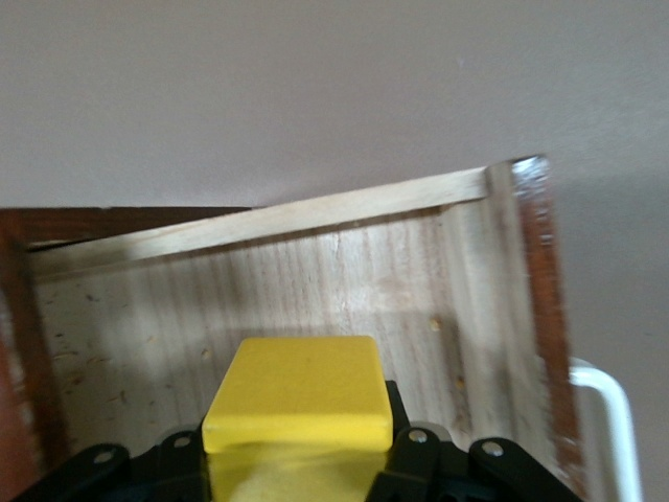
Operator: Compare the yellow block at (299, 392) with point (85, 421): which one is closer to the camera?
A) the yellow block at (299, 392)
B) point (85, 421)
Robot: A
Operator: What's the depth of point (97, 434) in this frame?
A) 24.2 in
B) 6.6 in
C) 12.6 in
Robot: B
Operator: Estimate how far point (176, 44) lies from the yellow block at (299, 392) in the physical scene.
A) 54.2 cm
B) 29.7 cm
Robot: B
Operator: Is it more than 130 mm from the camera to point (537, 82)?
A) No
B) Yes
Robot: B
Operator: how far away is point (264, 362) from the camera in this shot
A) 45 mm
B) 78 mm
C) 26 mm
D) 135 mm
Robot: D
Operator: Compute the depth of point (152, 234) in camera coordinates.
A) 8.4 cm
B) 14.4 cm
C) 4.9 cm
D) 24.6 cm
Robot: B
